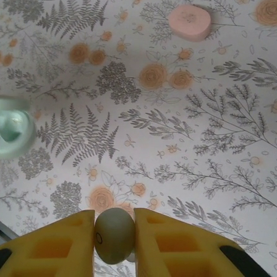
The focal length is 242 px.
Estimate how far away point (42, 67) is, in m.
0.45
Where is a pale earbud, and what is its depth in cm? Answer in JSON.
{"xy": [113, 232], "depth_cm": 8.3}
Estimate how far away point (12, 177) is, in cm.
42.3
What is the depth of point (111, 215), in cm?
8.7
